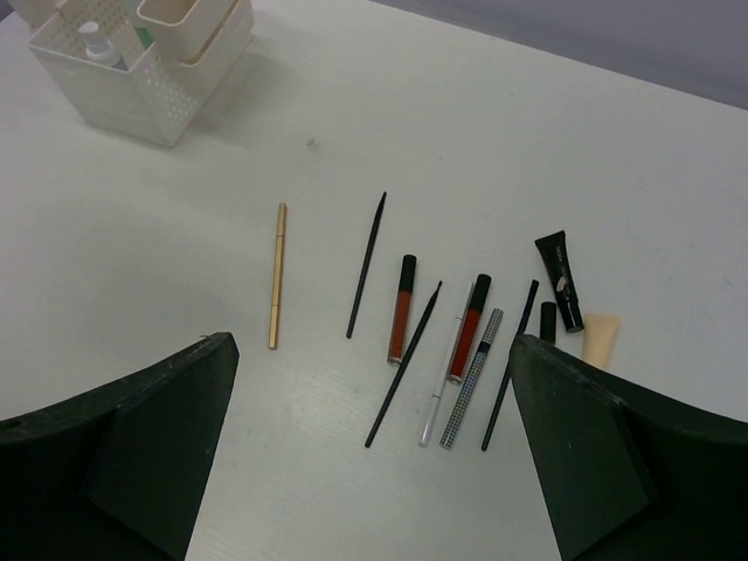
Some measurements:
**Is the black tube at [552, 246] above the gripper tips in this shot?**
Yes

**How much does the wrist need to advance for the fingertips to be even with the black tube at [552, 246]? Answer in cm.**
Approximately 23 cm

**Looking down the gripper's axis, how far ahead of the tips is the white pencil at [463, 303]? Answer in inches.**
Approximately 7 in

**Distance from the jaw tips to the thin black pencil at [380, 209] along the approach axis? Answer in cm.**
Approximately 28 cm

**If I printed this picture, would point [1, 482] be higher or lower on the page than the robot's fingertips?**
Lower

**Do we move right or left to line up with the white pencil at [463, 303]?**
Right

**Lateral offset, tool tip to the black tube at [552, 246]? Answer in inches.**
Right 7 in

